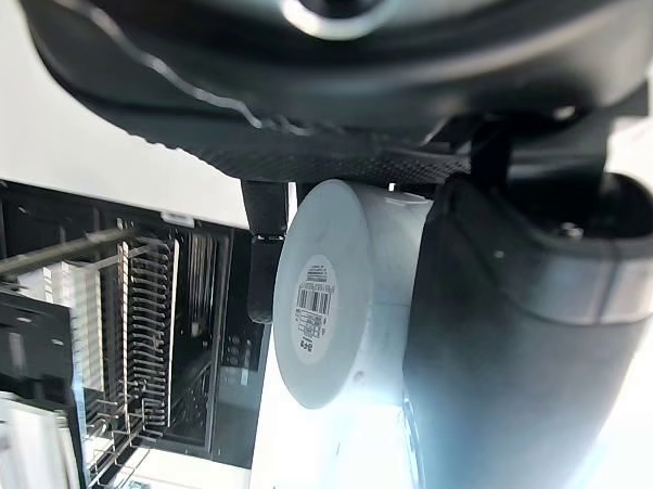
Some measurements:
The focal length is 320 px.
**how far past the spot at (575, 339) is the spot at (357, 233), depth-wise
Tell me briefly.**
The spot at (357, 233) is farther by 1.4 inches.

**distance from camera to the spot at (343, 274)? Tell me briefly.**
3.1 inches.

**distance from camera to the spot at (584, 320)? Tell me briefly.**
Around 1.6 inches.

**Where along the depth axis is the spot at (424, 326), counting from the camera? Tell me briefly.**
I'd estimate 2.4 inches.

